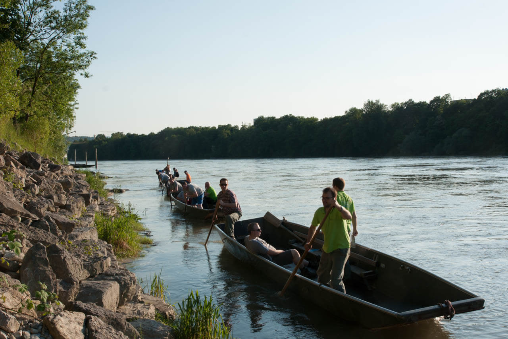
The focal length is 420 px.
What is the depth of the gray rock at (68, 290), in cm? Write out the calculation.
Edges: (66, 280), (66, 305)
Actual size ~ 27.3 cm
Apparent size = 305 - 280 = 25 px
Distance = focal length * actual size / apparent size = 420 * 27.3 / 25 = 458.6 cm
